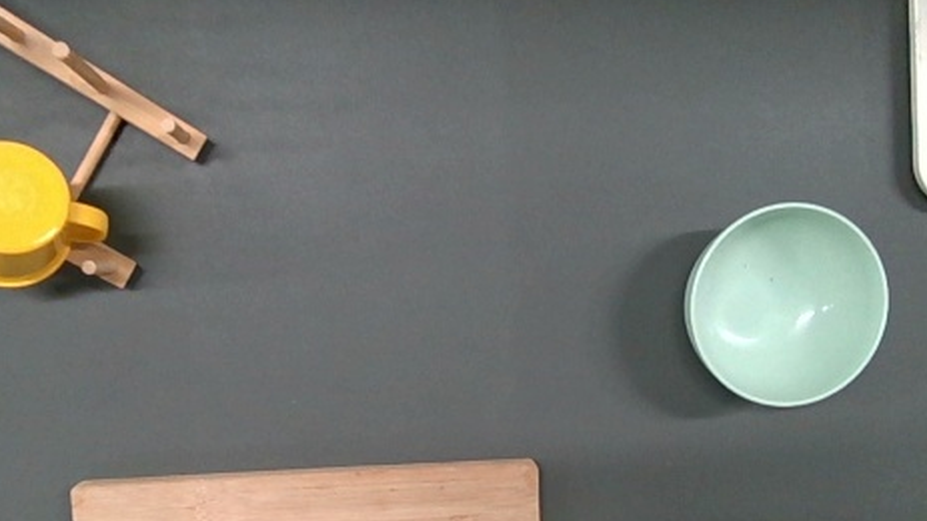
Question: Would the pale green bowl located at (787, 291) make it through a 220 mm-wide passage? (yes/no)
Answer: Yes

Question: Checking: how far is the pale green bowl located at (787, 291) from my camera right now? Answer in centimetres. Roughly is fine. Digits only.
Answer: 55

